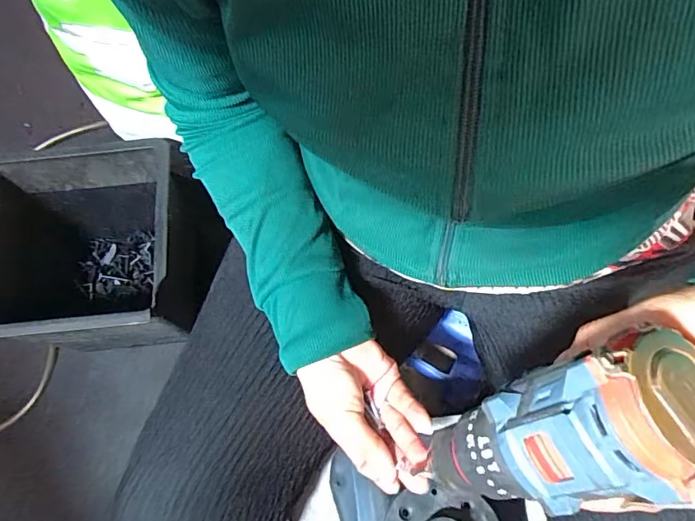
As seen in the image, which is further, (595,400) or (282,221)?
(282,221)

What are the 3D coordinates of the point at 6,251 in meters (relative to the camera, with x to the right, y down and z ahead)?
(-0.474, -0.013, 0.636)

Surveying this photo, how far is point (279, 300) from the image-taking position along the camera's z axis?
36.3 centimetres

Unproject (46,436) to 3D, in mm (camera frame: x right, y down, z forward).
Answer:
(-487, 285, 743)

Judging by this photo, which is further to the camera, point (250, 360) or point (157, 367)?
point (157, 367)

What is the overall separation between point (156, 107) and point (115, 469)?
54.5 centimetres

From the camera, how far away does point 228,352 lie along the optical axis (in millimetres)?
386

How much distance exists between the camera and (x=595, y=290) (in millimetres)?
390

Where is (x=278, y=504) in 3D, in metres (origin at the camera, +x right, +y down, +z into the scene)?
(-0.058, 0.205, 0.393)

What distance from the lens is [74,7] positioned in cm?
50.6

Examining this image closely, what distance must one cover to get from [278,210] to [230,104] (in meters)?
0.088

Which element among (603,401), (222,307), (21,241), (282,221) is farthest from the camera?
(21,241)

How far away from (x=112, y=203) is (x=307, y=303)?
533 millimetres

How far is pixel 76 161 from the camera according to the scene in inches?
25.93

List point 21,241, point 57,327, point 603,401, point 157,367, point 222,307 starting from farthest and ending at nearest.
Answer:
1. point 157,367
2. point 21,241
3. point 57,327
4. point 222,307
5. point 603,401

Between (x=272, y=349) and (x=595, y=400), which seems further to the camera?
(x=272, y=349)

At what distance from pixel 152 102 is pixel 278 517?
0.517m

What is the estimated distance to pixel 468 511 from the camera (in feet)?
1.284

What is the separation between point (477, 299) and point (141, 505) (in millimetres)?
323

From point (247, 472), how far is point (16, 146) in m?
0.996

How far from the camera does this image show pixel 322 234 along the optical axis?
382 millimetres

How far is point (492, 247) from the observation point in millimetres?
337

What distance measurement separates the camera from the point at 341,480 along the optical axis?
0.461m
